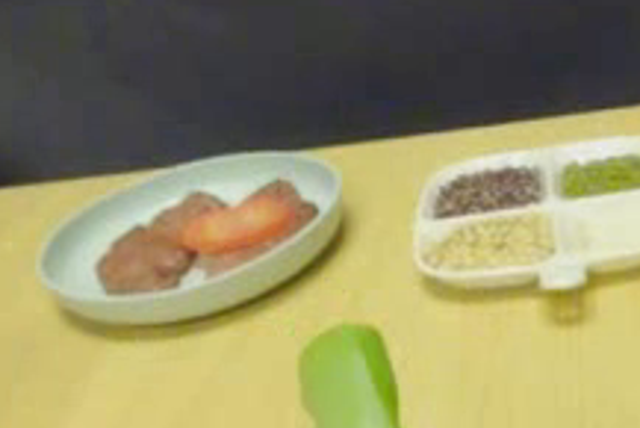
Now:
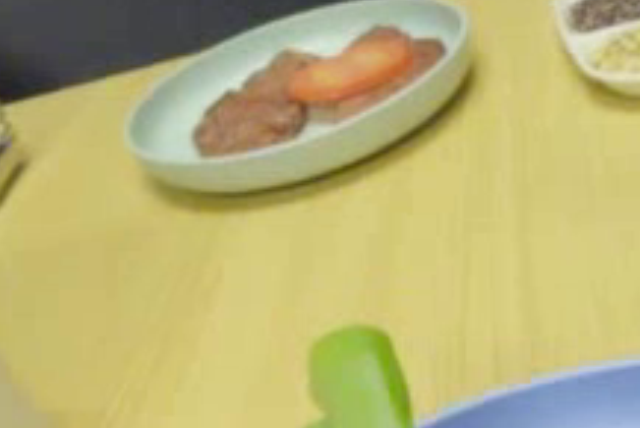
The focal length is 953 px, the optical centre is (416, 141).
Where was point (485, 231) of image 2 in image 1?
[280, 397]
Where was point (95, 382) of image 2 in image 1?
out of view
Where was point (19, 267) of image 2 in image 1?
out of view
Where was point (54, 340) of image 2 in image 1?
out of view
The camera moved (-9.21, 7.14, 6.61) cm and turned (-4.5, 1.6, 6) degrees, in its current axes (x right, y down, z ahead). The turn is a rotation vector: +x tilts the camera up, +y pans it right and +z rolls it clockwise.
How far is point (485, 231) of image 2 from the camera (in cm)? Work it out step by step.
Same point in image 1: (280, 397)
Lens distortion: too large to triangulate
Depth by eye ≈ 38.1 cm
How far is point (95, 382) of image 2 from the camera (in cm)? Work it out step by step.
Same point in image 1: out of view, so can't triangulate
Depth by eye ≈ 35.2 cm
